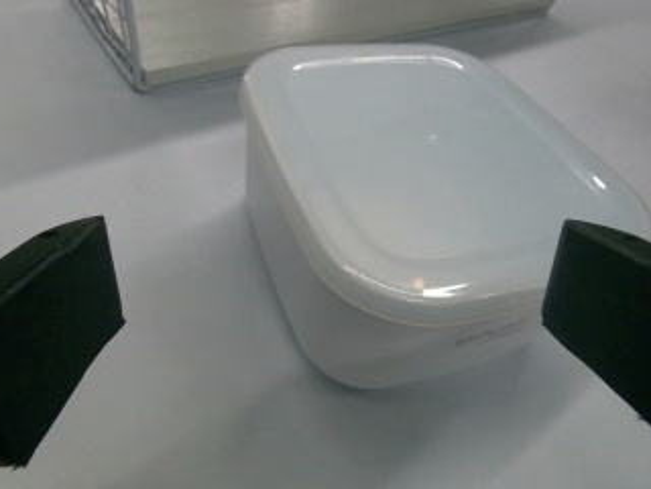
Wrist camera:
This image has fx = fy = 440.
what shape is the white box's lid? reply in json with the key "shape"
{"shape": "rounded rectangle"}
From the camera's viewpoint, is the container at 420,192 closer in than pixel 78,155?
Yes
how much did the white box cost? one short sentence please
i can't tell its price from the photo.
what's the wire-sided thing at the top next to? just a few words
the white lidded box
